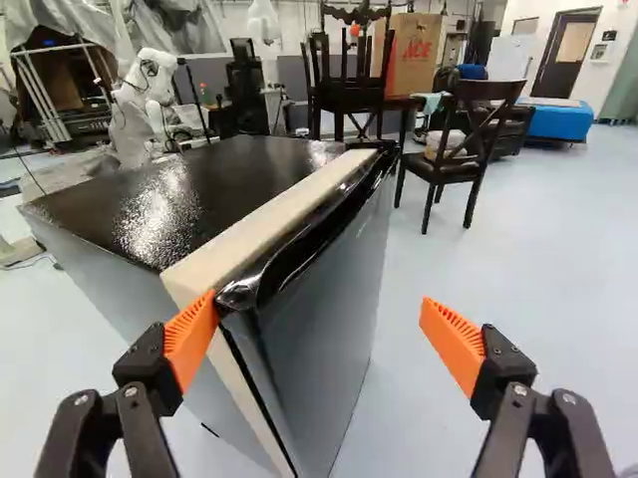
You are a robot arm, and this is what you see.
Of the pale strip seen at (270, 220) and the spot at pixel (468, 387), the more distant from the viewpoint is the pale strip seen at (270, 220).
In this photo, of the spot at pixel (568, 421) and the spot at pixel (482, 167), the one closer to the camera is the spot at pixel (568, 421).
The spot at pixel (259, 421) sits 32.6 cm from the camera.
